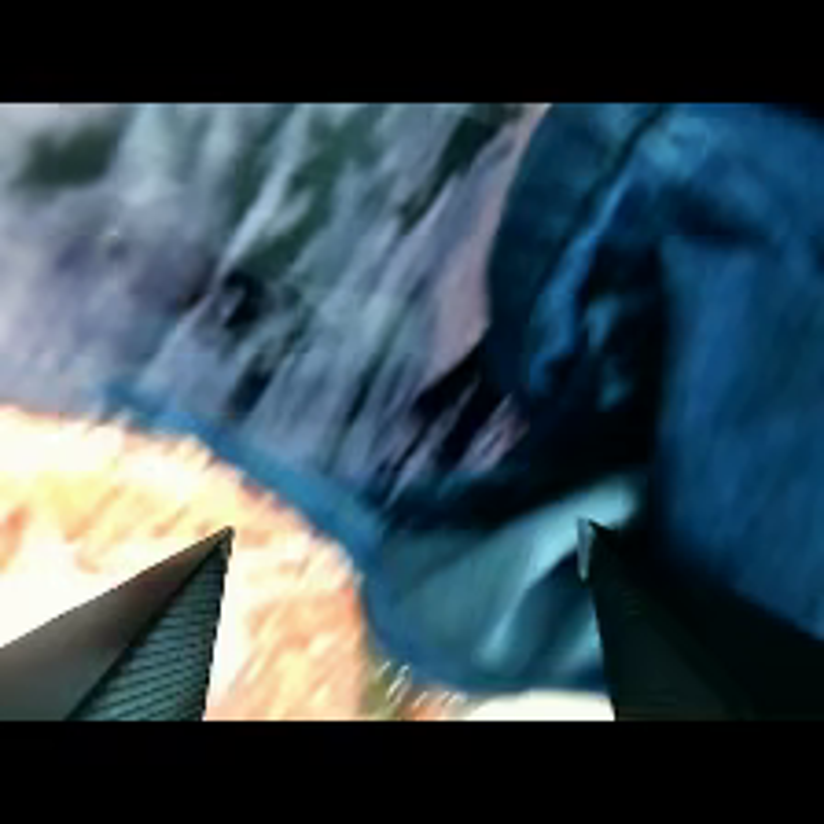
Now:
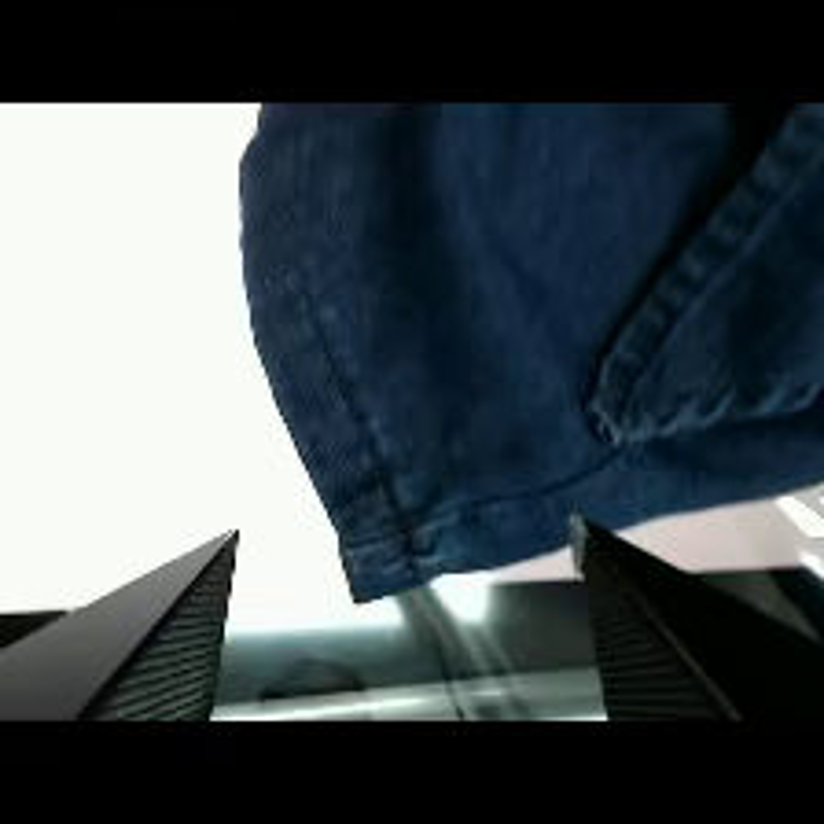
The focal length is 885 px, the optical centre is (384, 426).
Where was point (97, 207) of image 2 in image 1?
out of view
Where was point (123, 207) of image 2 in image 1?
out of view
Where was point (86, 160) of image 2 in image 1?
out of view
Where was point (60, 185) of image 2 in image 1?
out of view
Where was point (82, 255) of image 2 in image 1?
out of view
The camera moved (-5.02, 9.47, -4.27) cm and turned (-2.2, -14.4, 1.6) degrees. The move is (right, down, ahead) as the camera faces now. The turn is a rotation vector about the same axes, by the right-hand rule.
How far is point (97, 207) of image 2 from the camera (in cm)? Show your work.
In image 1: out of view, so can't triangulate
Estimated depth ≈ 20.0 cm
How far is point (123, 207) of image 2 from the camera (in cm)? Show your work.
In image 1: out of view, so can't triangulate
Estimated depth ≈ 20.2 cm
